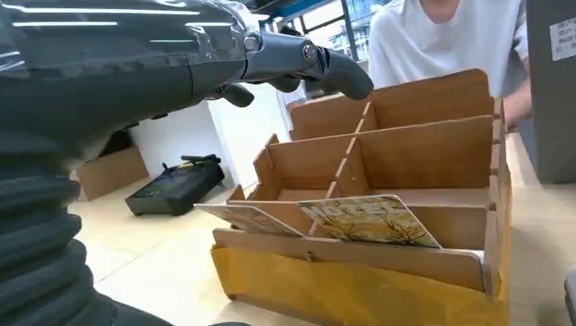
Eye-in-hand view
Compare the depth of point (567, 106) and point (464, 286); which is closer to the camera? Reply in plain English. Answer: The closer one is point (464, 286).
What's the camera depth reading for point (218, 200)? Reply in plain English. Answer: Depth: 548 mm.
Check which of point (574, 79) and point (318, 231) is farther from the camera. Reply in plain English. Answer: Probably point (574, 79).
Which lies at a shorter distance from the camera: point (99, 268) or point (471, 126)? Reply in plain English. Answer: Point (471, 126), I think.
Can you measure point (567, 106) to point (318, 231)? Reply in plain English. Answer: My estimate is 249 mm.
